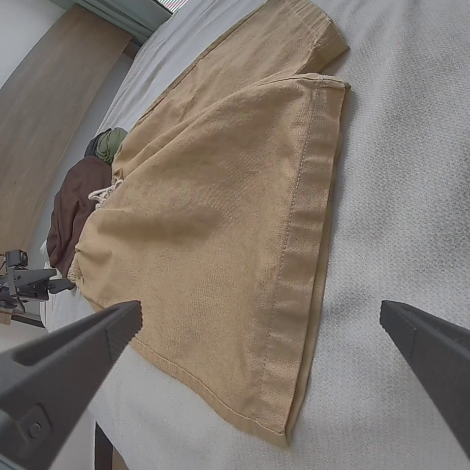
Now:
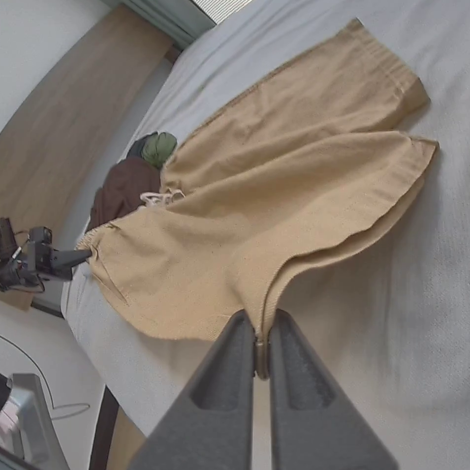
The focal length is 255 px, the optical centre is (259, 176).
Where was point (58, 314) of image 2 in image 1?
[39, 324]
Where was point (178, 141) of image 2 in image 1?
[127, 133]
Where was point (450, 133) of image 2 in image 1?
[369, 78]
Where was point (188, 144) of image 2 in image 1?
[132, 132]
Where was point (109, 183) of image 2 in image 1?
[66, 186]
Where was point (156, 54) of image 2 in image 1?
[114, 51]
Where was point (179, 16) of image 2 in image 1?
[136, 11]
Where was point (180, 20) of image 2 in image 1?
[137, 15]
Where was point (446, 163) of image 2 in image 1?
[361, 110]
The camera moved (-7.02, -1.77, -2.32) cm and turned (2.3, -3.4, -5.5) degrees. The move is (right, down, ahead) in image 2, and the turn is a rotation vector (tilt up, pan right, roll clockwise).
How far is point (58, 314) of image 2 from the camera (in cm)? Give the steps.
In image 1: (39, 324)
Lens distortion: too large to triangulate
Depth ~ 72.6 cm
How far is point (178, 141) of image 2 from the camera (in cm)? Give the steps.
In image 1: (127, 133)
Lens distortion: too large to triangulate
Depth ~ 63.6 cm
